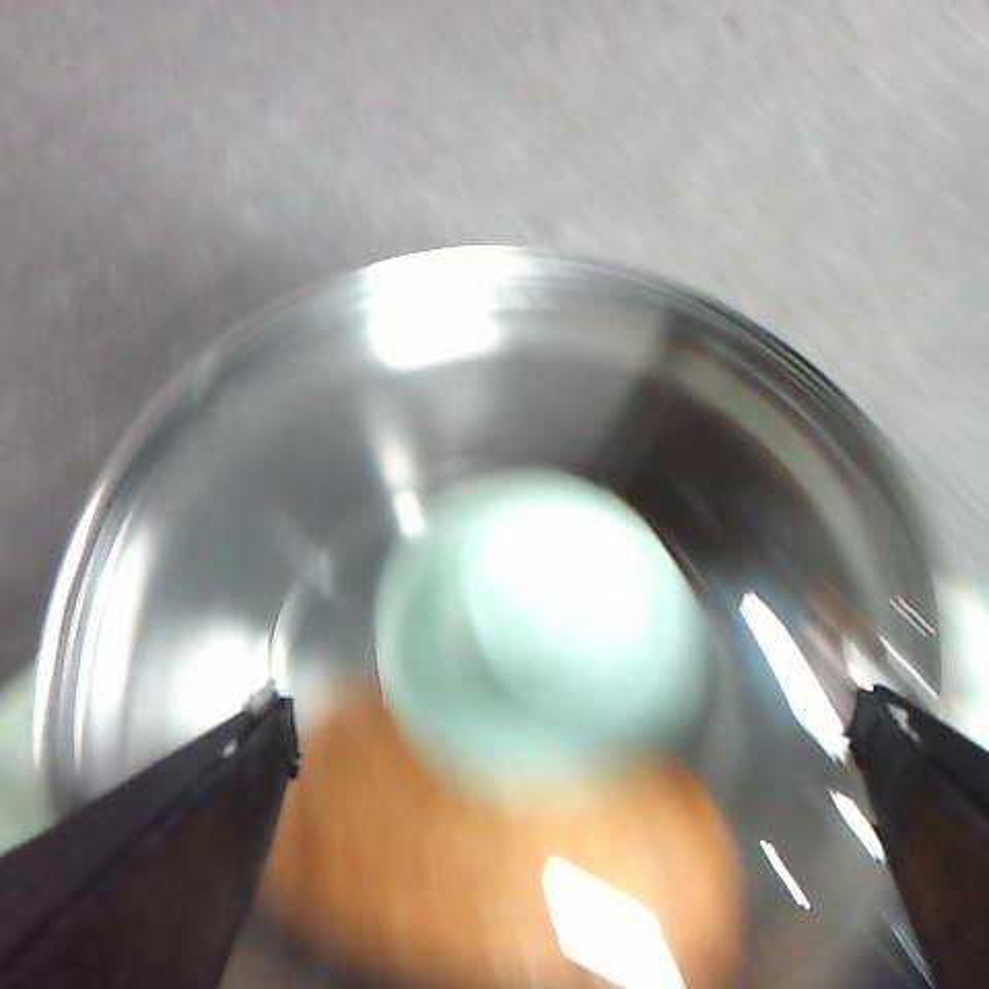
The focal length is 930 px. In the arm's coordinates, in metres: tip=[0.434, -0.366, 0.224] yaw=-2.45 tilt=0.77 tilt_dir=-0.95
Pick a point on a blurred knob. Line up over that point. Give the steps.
Blurred knob: pixel (542, 627)
Spot straight below the gripper: (573, 743)
Gap right in the image: about -0.005 m
Gap up in the image: about 0.014 m
Image right, in the arm's axes = (cos(yaw), sin(yaw)) = (cos(-2.45), sin(-2.45)) = (-0.770, -0.638)
Image up, in the arm's axes = (-sin(yaw), cos(yaw)) = (0.638, -0.770)
Move = gap right * image right + gap up * image up = -0.005 * (-0.770, -0.638) + 0.014 * (0.638, -0.770) = (0.013, -0.008) m
Target = tip + move = (0.434, -0.366) + (0.013, -0.008) = (0.447, -0.374) m
Length of the move = sqrt(0.013^2 + (-0.008)^2) = 0.015 m
Already lined up (within 0.02 m)? 0.015 < 0.02, so yes
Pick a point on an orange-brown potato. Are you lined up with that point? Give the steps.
Orange-brown potato: pixel (507, 856)
Spot straight below the gripper: (573, 743)
Gap right in the image: about -0.009 m
Gap up in the image: about -0.014 m
Image right, in the arm's axes = (cos(yaw), sin(yaw)) = (cos(-2.45), sin(-2.45)) = (-0.770, -0.638)
Image up, in the arm's axes = (-sin(yaw), cos(yaw)) = (0.638, -0.770)
Move = gap right * image right + gap up * image up = -0.009 * (-0.770, -0.638) + (-0.014) * (0.638, -0.770) = (-0.002, 0.017) m
Target = tip + move = (0.434, -0.366) + (-0.002, 0.017) = (0.432, -0.349) m
Length of the move = sqrt((-0.002)^2 + 0.017^2) = 0.017 m
Lined up (within 0.02 m)? 0.017 < 0.02, so yes
